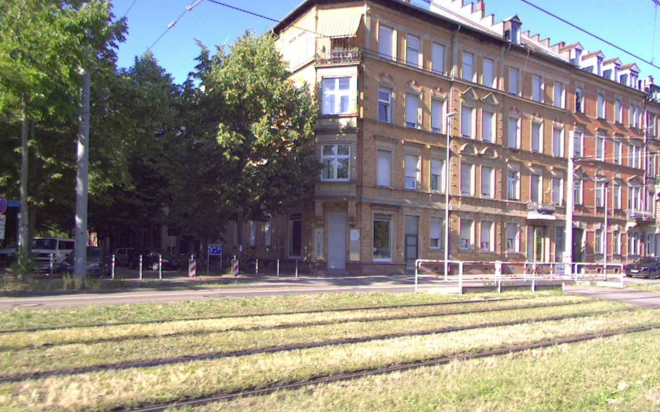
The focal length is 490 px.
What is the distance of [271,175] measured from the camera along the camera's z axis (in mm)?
26433

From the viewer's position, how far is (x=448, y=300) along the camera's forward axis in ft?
42.8

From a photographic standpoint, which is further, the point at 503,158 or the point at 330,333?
the point at 503,158

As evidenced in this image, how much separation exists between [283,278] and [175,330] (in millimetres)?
15453

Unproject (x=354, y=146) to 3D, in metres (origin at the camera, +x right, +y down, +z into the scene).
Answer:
(1.37, -3.34, 29.67)

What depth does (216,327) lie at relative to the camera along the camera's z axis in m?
7.58

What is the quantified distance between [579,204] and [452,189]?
15.6 metres

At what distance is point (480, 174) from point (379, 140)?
9406 mm

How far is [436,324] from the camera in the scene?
28.4 ft

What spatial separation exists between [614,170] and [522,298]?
3848cm

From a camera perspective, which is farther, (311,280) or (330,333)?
(311,280)

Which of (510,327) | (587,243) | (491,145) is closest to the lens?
(510,327)

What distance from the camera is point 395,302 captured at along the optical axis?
12497 mm

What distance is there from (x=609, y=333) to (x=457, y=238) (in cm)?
2689

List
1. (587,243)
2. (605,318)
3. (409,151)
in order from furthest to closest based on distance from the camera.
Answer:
(587,243)
(409,151)
(605,318)

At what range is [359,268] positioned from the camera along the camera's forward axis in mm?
29172

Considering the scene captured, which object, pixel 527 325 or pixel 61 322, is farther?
pixel 527 325

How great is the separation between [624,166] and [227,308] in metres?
47.1

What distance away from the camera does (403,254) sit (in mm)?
31565

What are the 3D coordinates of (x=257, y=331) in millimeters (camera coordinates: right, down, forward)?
(-1077, 1785, 7143)

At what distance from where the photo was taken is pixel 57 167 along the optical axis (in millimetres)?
20514

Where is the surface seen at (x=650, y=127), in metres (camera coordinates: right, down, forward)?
(30.34, -7.05, 50.74)

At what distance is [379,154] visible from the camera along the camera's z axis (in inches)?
1212
